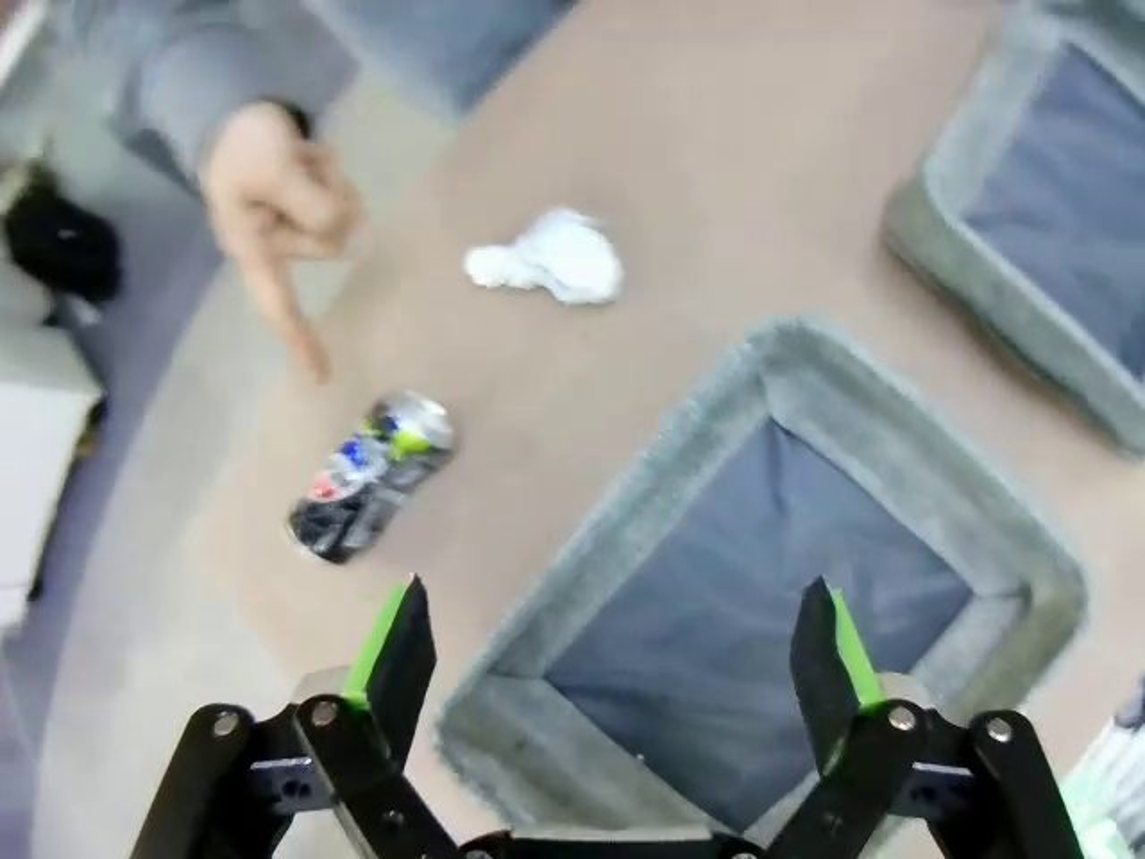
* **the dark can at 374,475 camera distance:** 36.6 cm
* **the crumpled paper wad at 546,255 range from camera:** 35.8 cm
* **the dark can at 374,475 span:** 12.0 cm
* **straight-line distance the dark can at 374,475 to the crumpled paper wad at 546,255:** 16.1 cm
